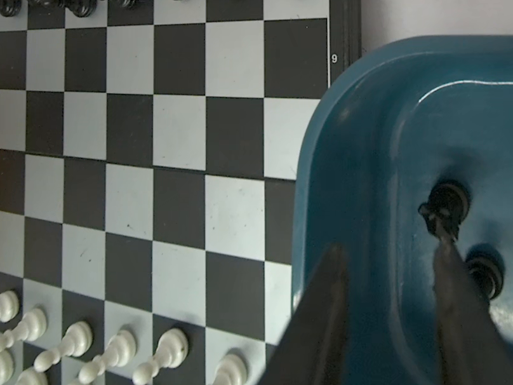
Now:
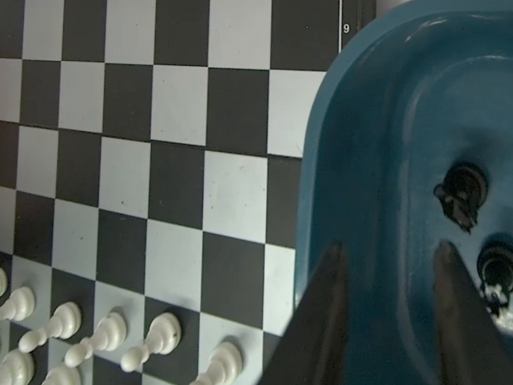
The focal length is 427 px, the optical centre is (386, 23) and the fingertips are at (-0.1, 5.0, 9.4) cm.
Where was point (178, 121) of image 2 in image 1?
[179, 147]
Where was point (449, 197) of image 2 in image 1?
[432, 215]
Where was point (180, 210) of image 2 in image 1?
[183, 232]
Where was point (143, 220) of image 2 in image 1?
[149, 242]
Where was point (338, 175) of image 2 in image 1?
[330, 196]
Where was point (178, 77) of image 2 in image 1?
[177, 105]
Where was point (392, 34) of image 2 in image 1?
[377, 71]
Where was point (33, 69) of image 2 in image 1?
[37, 100]
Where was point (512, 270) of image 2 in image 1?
[493, 279]
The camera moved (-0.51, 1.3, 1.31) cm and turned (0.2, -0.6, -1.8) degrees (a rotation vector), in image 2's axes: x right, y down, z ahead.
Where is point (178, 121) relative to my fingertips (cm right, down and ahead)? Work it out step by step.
Same point in image 1: (179, 147)
Lens distortion: small, but non-square pixels can throw off triangulation
Depth by eye: about 21.3 cm
Right of the camera: about -10.3 cm
Down from the camera: about 4.6 cm
From the fingertips = (right, down, depth) - fingertips = (-10.3, 4.6, 21.3) - (-0.1, 5.0, 9.4) = (-10.2, -0.4, 11.9) cm
Would closing now pinch that exact spot? no
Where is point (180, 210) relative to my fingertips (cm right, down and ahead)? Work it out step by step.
Same point in image 1: (183, 232)
Lens distortion: small, but non-square pixels can throw off triangulation
Depth by eye: about 20.9 cm
Right of the camera: about -10.0 cm
Down from the camera: about 8.6 cm
From the fingertips = (right, down, depth) - fingertips = (-10.0, 8.6, 20.9) - (-0.1, 5.0, 9.4) = (-9.9, 3.6, 11.5) cm
Would closing now pinch that exact spot? no
